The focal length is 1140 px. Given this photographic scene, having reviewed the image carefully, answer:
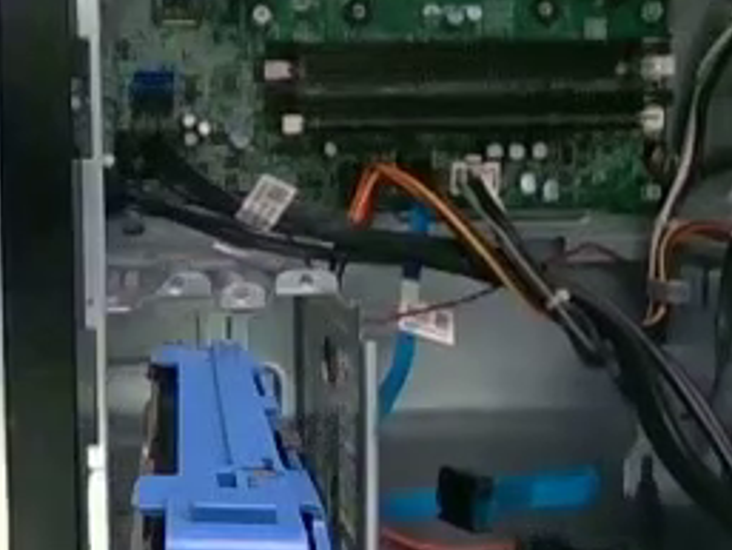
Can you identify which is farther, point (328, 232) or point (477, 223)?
point (477, 223)

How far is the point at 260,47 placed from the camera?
1.457 feet

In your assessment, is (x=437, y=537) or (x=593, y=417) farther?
(x=593, y=417)

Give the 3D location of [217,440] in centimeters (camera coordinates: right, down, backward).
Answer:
(-2.3, 2.5, -17.3)

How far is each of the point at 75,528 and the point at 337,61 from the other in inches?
8.80

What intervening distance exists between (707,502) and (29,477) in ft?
0.704

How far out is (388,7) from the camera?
0.453 metres

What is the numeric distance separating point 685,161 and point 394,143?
0.381 ft

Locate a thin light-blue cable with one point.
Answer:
[505, 497]

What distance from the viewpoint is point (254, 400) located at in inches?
7.71

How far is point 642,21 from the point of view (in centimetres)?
47.3

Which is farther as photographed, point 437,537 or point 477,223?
point 477,223

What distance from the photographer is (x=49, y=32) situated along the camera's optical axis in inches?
10.98

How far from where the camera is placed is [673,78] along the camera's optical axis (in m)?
0.485

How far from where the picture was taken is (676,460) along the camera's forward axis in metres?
0.382

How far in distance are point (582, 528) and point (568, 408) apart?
52 millimetres

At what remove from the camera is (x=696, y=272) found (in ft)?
1.518

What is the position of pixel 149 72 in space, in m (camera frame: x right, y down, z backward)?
(-0.084, -0.079, -0.431)
